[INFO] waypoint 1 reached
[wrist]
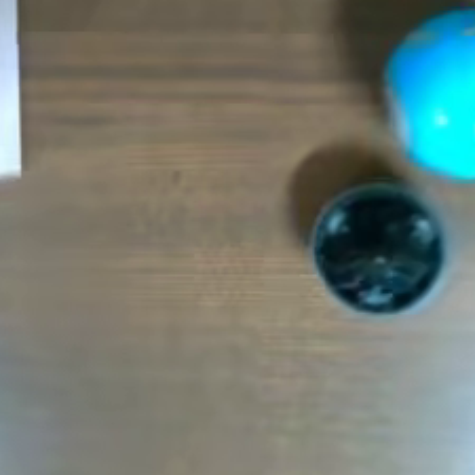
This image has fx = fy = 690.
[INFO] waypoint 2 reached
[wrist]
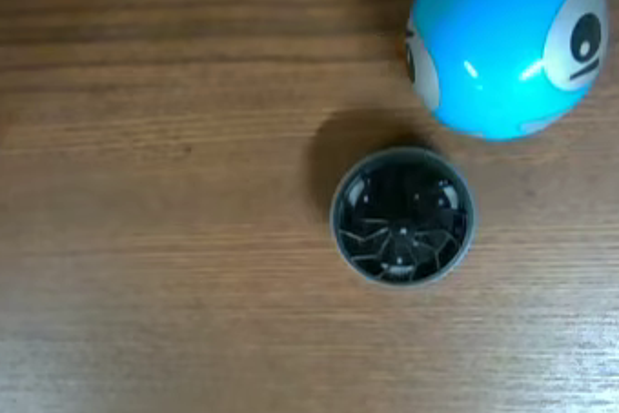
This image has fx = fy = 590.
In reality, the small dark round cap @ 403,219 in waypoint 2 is 0.050 m wide.
